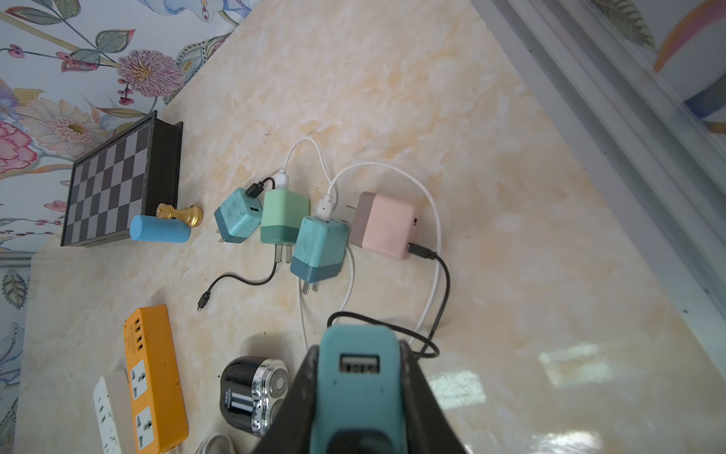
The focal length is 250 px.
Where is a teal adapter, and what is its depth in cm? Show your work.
Location: (359, 361)
Endpoints: (316, 389), (401, 388)
Apparent size = √((401 - 316)² + (389 - 388)²) = 85 px
True size ≈ 2.6 cm
Distance = focal length · true size / apparent size = 250 · 2.6 / 85 = 7.6 cm
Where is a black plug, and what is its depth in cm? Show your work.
Location: (417, 249)
Endpoints: (407, 246), (436, 256)
Apparent size = √((436 - 407)² + (256 - 246)²) = 31 px
True size ≈ 2.1 cm
Distance = focal length · true size / apparent size = 250 · 2.1 / 31 = 16.9 cm
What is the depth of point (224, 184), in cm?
33.1
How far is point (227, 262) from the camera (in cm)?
30.7
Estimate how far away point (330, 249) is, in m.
0.203
